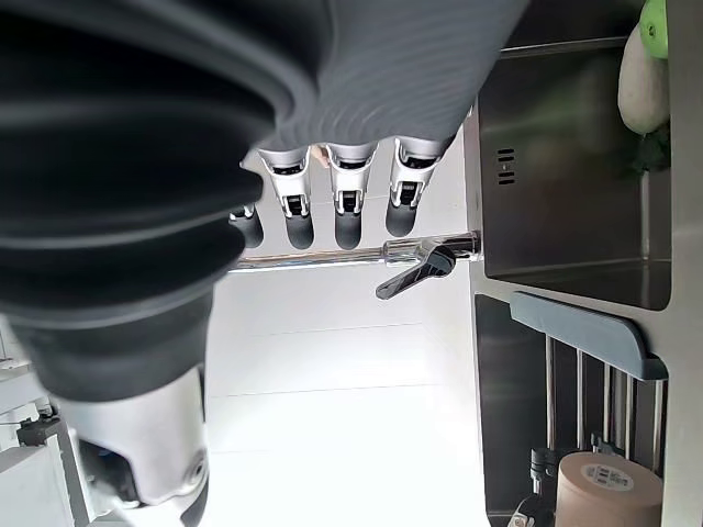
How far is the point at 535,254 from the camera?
449 mm

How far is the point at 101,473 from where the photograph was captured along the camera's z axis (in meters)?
0.066

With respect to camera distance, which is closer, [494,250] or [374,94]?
[374,94]

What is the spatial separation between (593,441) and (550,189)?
0.303 m

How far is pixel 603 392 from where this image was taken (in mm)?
386

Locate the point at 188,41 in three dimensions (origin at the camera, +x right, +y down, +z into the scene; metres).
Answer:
(-0.020, -0.033, 0.047)

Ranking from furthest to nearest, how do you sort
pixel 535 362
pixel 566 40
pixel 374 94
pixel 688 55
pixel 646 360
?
pixel 535 362 > pixel 566 40 > pixel 646 360 > pixel 688 55 > pixel 374 94

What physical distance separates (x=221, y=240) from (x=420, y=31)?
0.056 meters

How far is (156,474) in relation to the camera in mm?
67

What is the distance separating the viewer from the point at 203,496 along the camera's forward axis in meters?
0.083

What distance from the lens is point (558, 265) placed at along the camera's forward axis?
0.445m

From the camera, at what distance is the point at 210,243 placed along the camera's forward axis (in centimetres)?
6.0

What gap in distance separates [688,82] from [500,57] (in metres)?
0.325

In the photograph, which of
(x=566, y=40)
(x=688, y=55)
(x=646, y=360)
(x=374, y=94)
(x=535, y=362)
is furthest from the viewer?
(x=535, y=362)

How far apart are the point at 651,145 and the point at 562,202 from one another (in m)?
0.104

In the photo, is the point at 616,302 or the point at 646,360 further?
the point at 616,302

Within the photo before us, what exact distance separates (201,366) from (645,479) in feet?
1.366

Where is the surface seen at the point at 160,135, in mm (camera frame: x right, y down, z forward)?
(-25, -21, 50)

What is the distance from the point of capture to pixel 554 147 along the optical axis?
428 millimetres

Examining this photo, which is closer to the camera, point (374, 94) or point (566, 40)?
point (374, 94)

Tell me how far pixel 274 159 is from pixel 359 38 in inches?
2.85

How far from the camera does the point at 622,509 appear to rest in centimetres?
27.9

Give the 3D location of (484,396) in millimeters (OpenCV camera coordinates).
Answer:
(230, 179, 529)
